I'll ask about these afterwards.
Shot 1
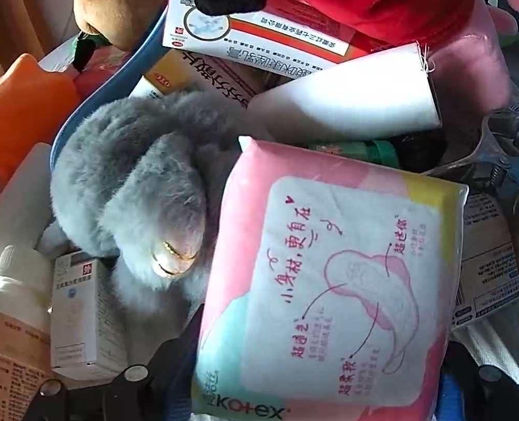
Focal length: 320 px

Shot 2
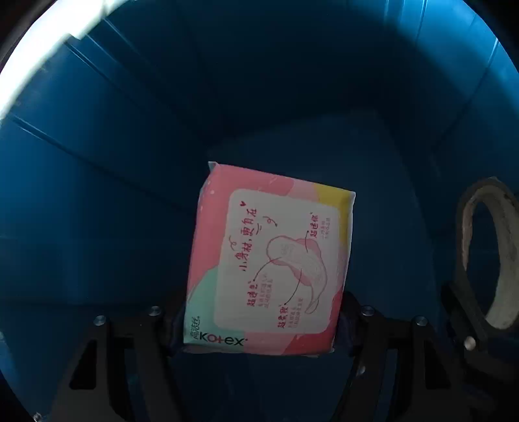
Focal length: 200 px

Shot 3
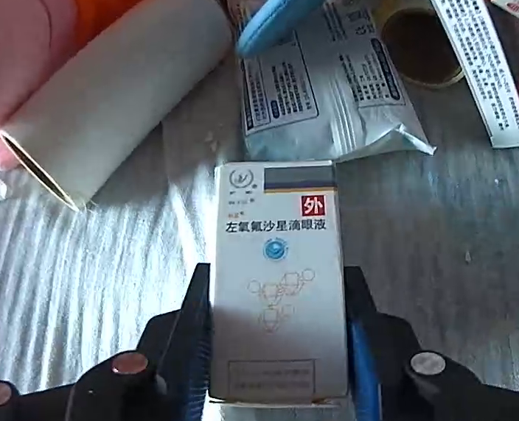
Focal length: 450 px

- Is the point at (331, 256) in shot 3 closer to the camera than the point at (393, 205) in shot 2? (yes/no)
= yes
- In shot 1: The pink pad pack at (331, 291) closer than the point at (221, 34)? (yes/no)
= yes
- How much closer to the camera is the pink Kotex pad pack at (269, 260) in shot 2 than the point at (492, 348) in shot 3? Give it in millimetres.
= 61
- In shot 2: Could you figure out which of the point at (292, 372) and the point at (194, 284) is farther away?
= point at (292, 372)
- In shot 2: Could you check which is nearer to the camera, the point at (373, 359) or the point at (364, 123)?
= point at (373, 359)
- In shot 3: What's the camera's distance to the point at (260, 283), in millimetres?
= 107
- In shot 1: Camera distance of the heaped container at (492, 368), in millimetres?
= 62
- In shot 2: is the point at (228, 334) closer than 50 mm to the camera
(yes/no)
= no
